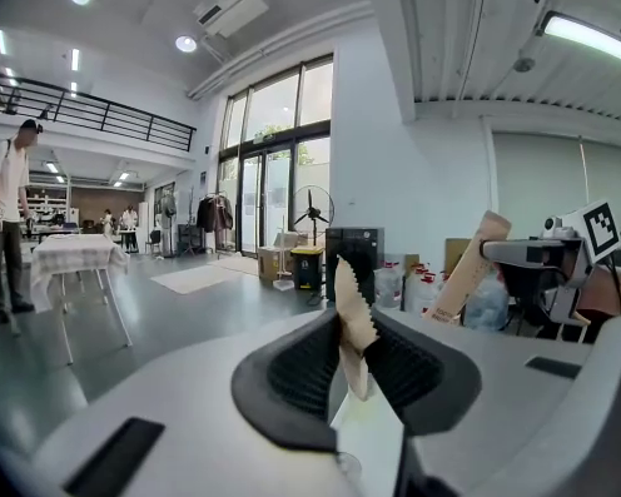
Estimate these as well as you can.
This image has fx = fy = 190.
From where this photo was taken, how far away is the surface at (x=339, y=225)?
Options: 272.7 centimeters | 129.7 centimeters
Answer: 272.7 centimeters
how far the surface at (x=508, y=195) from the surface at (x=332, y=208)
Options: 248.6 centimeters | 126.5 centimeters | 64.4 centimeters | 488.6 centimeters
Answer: 248.6 centimeters
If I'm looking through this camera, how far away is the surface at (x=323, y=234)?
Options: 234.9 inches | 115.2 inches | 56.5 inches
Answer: 115.2 inches
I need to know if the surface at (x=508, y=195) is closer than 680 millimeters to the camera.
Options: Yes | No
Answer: No
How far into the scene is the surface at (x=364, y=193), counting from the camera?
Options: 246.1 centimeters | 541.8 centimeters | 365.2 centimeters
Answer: 246.1 centimeters
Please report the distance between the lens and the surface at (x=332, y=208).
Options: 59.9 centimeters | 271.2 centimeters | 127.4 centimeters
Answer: 271.2 centimeters
